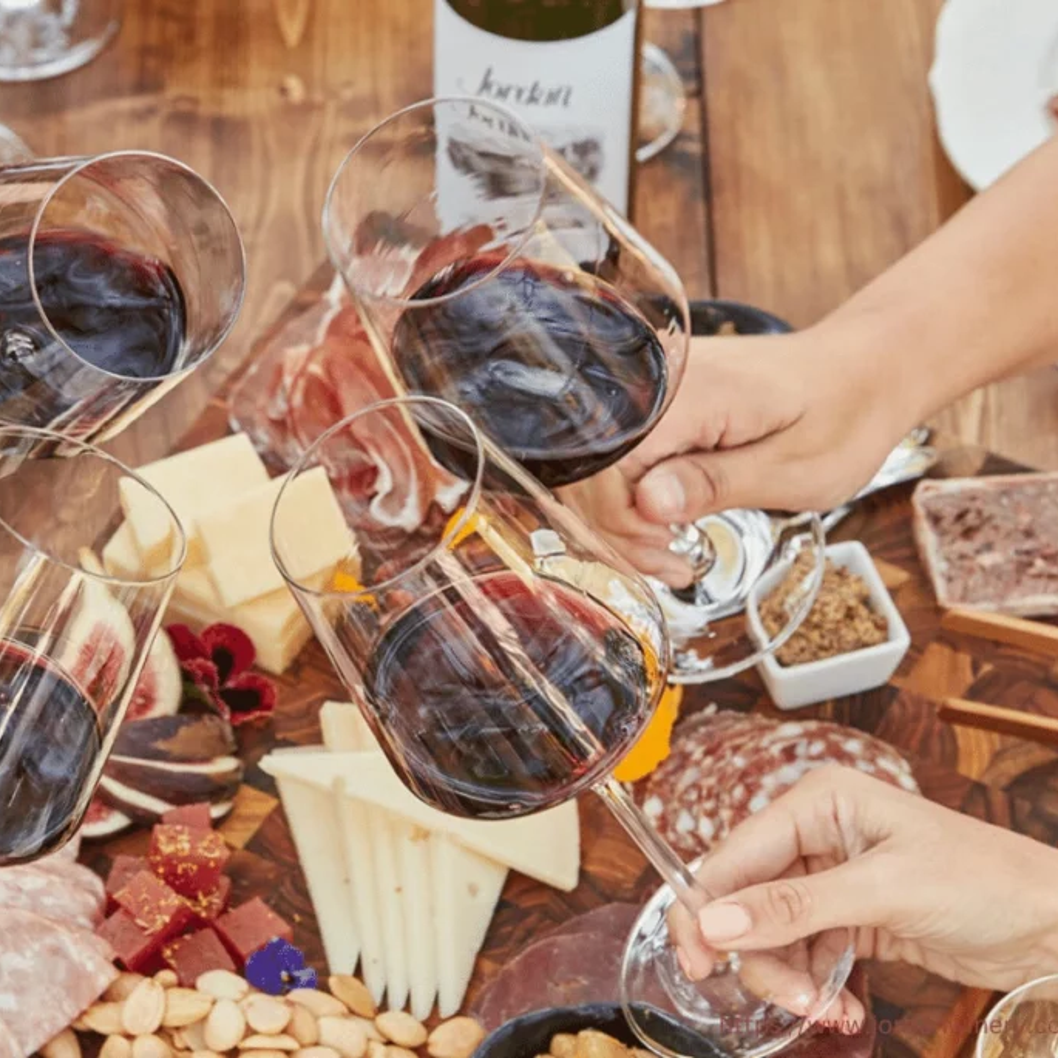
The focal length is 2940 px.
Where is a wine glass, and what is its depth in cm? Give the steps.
Location: (516, 675)
Endpoints: (342, 423), (782, 1046)
Span in the image = √((782 - 342)² + (1046 - 423)²) = 763 px
Actual span ≈ 20.9 cm
Depth = focal length · actual span / span in the image = 2940 · 20.9 / 763 = 80.5 cm
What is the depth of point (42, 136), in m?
1.185
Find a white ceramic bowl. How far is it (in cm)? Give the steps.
Location: (845, 663)
Endpoints: (779, 708), (882, 579)
Span in the image = √((882 - 779)² + (708 - 579)²) = 165 px
Actual span ≈ 5.6 cm
Depth = focal length · actual span / span in the image = 2940 · 5.6 / 165 = 99.8 cm
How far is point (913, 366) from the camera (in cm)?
99.2
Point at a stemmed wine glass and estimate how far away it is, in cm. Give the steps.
Location: (545, 339)
Endpoints: (379, 125), (782, 643)
Span in the image = √((782 - 379)² + (643 - 125)²) = 656 px
Actual span ≈ 19.5 cm
Depth = focal length · actual span / span in the image = 2940 · 19.5 / 656 = 87.4 cm
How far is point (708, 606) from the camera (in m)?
1.022
